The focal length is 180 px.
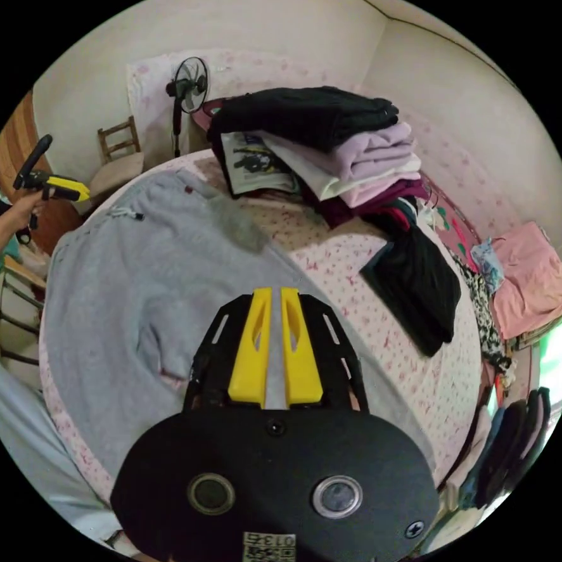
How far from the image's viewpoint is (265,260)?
33.9cm

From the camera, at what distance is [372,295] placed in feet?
1.18

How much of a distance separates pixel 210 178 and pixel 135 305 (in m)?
0.40

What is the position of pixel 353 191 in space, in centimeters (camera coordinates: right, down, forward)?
(14.6, -18.0, 31.3)

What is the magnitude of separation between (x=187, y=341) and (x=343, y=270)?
1.078 ft

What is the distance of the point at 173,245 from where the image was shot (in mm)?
298

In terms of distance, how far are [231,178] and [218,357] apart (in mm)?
401

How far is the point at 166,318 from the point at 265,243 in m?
0.23

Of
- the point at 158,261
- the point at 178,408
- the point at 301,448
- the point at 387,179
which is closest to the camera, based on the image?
the point at 301,448

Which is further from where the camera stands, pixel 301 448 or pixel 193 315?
pixel 193 315

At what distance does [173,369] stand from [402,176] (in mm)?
614

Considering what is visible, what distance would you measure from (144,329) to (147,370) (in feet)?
0.22

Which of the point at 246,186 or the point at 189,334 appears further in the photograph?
the point at 246,186

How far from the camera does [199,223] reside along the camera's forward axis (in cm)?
33.1

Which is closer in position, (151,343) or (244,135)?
(151,343)

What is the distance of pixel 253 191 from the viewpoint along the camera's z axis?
1.396 ft

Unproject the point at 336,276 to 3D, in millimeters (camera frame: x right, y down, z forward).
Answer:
(115, -10, 361)

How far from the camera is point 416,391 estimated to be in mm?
276

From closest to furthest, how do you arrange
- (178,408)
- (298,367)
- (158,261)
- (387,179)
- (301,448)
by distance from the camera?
(301,448) → (298,367) → (178,408) → (158,261) → (387,179)

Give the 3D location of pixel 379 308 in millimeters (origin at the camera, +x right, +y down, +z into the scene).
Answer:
(216, 57, 349)

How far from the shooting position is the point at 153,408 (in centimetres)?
17.8

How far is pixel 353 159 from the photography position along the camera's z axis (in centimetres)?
23.2

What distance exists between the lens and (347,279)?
364mm
